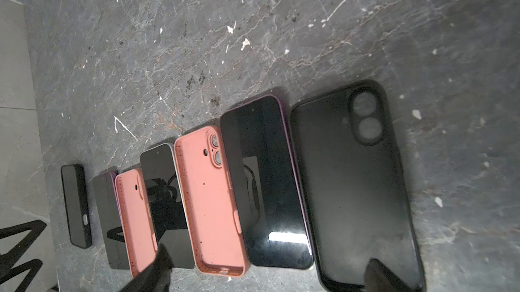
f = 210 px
hey which is further back, the pink case located at (205, 182) or the purple-edged phone located at (254, 135)
Reply in plain English. That's the pink case.
Camera-to-black rubbery phone case located at (77, 223) range? Reply in plain English. Around 39.4 centimeters.
How long is the purple-edged phone located at (254, 135) in actual size? Reply in plain English. Roughly 14.8 centimeters at its longest.
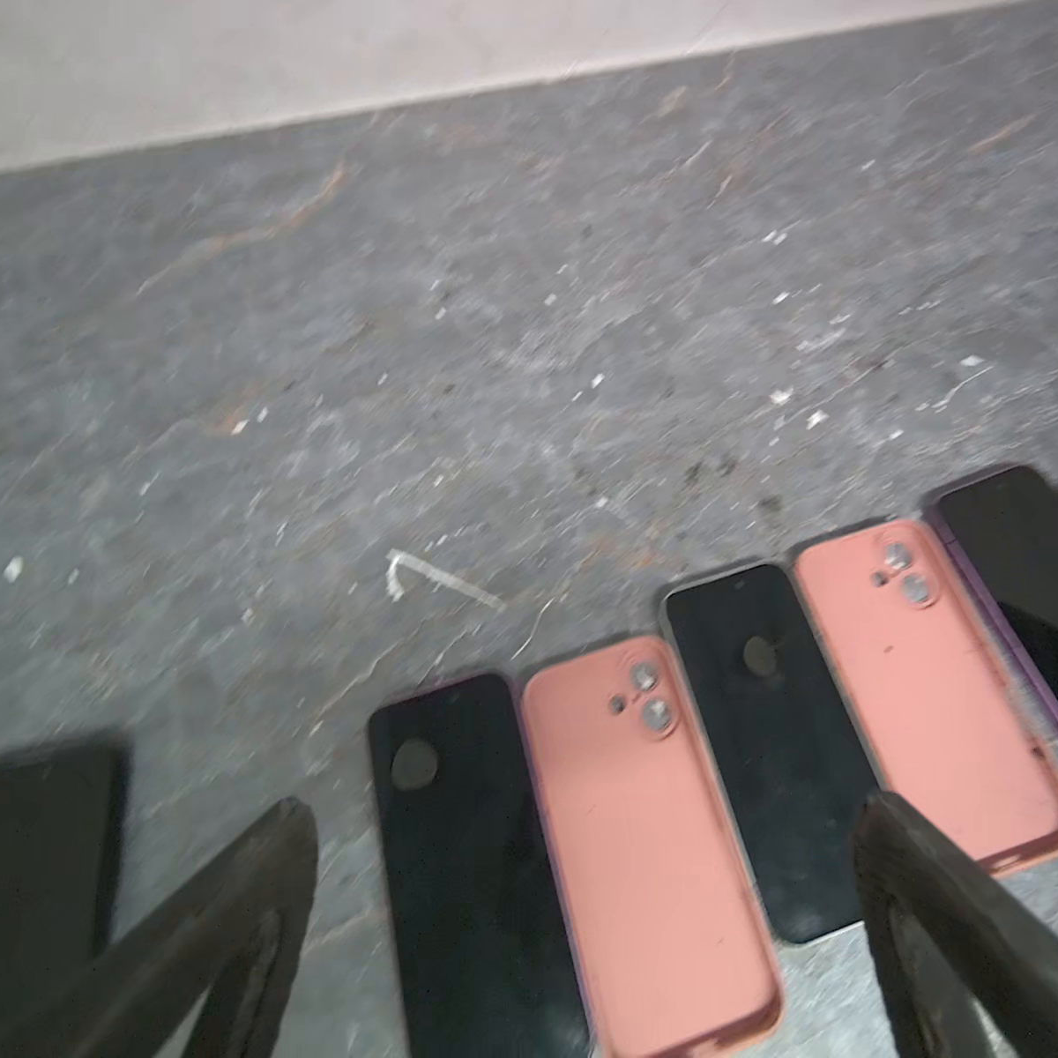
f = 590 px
Camera-to-black phone located at (790, 755) range? Reply in plain English. Around 27.0 centimeters.
